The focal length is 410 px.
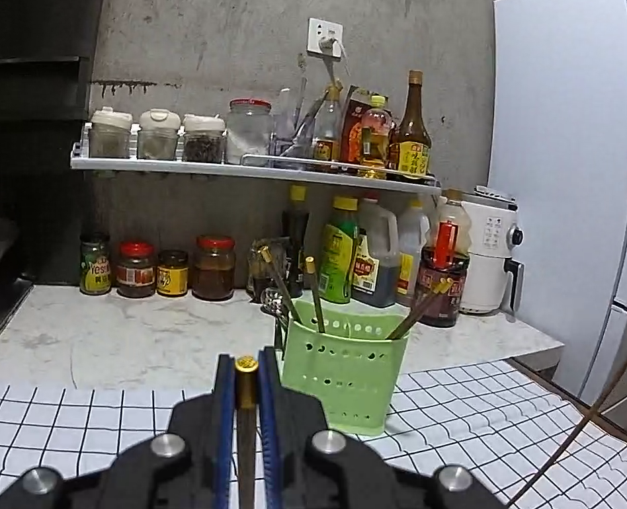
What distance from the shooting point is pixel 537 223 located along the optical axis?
3.195ft

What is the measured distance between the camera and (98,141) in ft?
2.20

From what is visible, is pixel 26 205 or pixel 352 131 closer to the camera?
pixel 26 205

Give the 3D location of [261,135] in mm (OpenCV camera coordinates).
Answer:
(-101, -244, 804)

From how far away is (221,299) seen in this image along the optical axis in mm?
864

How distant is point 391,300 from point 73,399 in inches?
29.35

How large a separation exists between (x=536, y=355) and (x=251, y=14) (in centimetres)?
99.1

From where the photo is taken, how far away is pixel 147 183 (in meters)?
0.82

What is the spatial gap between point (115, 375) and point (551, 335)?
3.228 feet

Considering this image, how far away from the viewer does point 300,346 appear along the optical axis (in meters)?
0.45

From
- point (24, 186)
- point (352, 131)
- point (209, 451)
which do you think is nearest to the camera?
point (209, 451)

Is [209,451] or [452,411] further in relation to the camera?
[452,411]

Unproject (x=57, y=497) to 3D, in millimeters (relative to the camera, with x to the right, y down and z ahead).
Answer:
(-45, 45, 53)

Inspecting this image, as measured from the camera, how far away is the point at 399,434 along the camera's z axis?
471 millimetres

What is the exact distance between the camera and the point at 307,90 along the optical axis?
904 millimetres

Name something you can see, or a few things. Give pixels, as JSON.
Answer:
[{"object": "chopstick", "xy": [245, 490]}]

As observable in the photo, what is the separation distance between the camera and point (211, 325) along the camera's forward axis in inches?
28.76

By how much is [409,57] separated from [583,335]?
82.1 cm
